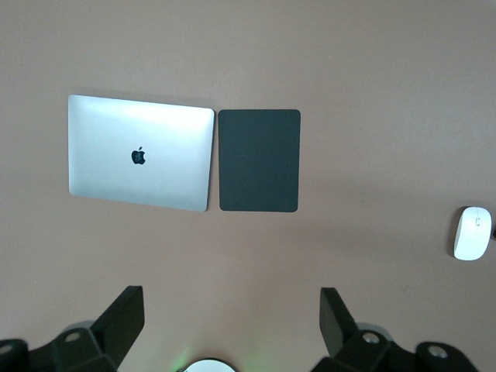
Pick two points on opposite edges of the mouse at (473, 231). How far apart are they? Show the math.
Physical size ~ 11.2 cm
Endpoints: (467, 260), (479, 207)
Apparent size = sqrt((479 - 467)**2 + (260 - 207)**2) = 54 px
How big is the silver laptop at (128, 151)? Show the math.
Physical size ~ 30.4 cm
Endpoints: (68, 146), (210, 160)
Apparent size = sqrt((210 - 68)**2 + (160 - 146)**2) = 143 px
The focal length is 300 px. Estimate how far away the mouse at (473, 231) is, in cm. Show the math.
Distance from the camera = focal length * physical size / apparent size = 300 * 11.2 / 54 = 62.2 cm
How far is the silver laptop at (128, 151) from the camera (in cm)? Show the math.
Distance from the camera = focal length * physical size / apparent size = 300 * 30.4 / 143 = 63.8 cm
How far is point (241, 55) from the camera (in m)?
0.578
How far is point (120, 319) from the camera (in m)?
0.124
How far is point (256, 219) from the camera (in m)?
0.635
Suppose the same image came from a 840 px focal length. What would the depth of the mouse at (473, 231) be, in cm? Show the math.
Distance from the camera = focal length * physical size / apparent size = 840 * 11.2 / 54 = 174.2 cm
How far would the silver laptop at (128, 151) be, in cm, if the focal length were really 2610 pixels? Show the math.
Distance from the camera = focal length * physical size / apparent size = 2610 * 30.4 / 143 = 554.9 cm
